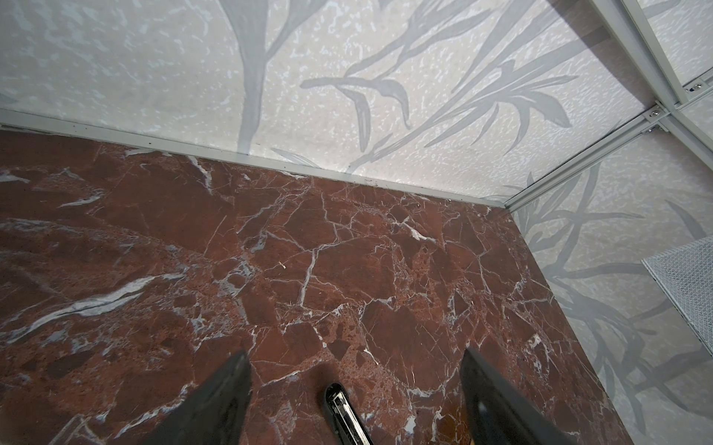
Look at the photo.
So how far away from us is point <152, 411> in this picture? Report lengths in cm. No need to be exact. It's about 22 cm away.
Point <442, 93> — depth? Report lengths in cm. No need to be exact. Its depth is about 42 cm.
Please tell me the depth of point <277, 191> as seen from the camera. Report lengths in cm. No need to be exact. The depth is 40 cm.
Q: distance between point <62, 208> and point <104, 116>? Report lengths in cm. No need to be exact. Somewhere around 13 cm.
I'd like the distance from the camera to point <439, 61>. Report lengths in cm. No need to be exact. It's roughly 37 cm from the lens.
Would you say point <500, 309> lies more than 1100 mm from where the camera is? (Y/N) N.
